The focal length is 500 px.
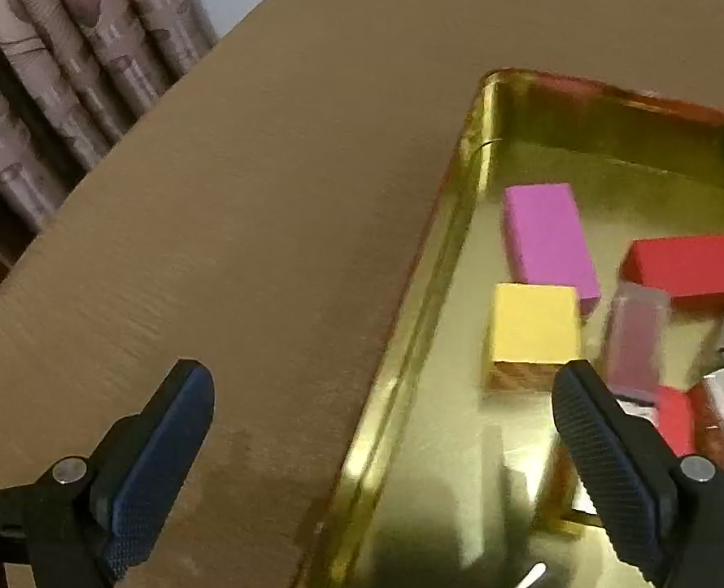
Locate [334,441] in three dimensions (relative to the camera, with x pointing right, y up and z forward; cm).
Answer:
(-1.1, -6.1, 20.4)

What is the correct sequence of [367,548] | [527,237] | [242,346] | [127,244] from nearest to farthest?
[367,548], [527,237], [242,346], [127,244]

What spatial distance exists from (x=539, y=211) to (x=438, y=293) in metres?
0.058

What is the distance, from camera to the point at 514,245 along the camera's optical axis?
213 mm

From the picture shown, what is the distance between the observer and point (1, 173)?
1.806 ft

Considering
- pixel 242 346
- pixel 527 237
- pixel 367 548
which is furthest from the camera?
pixel 242 346

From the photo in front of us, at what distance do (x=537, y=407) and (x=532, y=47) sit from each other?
25.0 centimetres

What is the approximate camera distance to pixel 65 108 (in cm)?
59.6

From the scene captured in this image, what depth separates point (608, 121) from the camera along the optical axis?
0.728 feet

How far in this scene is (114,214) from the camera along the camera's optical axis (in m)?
0.301

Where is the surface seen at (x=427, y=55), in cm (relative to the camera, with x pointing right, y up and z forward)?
(4.5, 16.5, 32.1)

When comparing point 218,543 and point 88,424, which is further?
point 88,424

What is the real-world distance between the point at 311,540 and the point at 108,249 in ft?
0.688

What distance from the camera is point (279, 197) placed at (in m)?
0.278

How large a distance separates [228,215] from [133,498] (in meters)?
0.222

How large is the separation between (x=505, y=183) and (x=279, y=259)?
12.1 cm

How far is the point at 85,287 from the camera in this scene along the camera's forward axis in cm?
27.3

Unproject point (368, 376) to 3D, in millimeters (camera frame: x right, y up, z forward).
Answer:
(3, -36, 216)

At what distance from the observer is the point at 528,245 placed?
20.4 centimetres

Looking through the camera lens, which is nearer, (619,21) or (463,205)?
(463,205)

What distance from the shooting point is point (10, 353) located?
10.18 inches
